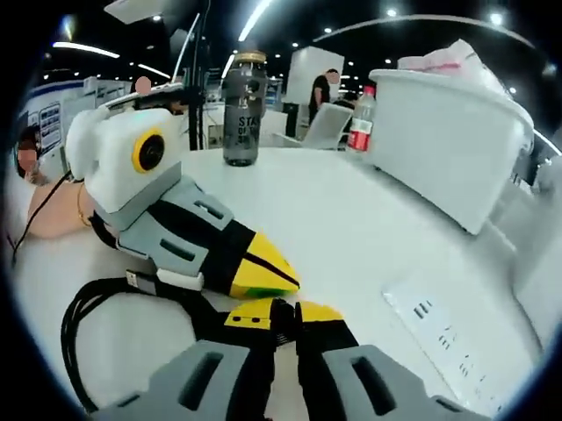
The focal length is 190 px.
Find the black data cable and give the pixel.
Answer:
(83, 311)

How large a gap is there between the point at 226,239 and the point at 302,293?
0.231 feet

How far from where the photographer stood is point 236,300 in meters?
0.121

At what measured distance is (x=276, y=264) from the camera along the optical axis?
0.420ft

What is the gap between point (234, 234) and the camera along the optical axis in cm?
13.0

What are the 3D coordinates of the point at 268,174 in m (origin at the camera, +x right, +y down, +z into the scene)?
(-0.040, -0.066, 0.327)

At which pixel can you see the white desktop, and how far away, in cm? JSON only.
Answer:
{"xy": [351, 228], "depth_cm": 21.9}

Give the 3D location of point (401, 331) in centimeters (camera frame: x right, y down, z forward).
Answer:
(8.9, 9.8, 10.6)

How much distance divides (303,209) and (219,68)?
5.832 metres

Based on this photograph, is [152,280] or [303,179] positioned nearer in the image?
[152,280]

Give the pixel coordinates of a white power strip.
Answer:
(439, 333)

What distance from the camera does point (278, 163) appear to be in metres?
0.384

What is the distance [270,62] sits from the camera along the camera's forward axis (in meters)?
4.230

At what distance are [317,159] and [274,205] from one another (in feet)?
0.863

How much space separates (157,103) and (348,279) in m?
0.682

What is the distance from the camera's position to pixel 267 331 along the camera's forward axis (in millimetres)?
67

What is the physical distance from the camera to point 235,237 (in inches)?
5.05

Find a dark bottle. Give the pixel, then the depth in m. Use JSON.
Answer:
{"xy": [243, 110], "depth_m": 0.286}

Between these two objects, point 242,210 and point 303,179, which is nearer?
point 242,210

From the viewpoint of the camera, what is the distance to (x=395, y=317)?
118 millimetres

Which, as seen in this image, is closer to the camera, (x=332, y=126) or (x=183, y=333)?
(x=183, y=333)
